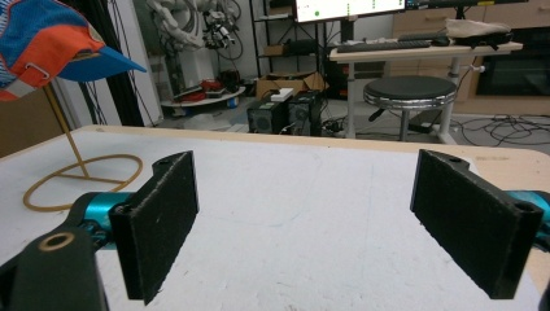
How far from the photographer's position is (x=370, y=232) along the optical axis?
0.28 m

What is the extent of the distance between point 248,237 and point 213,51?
355.2 cm

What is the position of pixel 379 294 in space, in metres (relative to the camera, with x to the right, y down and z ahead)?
(0.080, 0.107, 0.214)

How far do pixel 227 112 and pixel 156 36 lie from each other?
3.682ft

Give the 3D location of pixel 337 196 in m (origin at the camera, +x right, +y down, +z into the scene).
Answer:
(0.075, 0.048, 0.335)

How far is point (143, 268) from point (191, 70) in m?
3.31

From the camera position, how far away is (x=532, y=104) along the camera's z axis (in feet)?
6.94

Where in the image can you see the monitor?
(350,7)

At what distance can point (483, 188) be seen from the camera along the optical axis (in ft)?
0.23

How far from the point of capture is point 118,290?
242 mm

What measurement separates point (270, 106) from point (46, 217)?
142.0 cm

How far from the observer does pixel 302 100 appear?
181.2 centimetres

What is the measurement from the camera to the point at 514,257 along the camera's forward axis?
6.4 centimetres

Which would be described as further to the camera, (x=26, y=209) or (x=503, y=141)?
(x=503, y=141)

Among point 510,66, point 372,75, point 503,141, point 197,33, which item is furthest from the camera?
point 197,33

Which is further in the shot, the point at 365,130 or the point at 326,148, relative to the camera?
the point at 365,130

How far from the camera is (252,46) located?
3403 mm

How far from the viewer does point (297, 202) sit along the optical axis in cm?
33.0
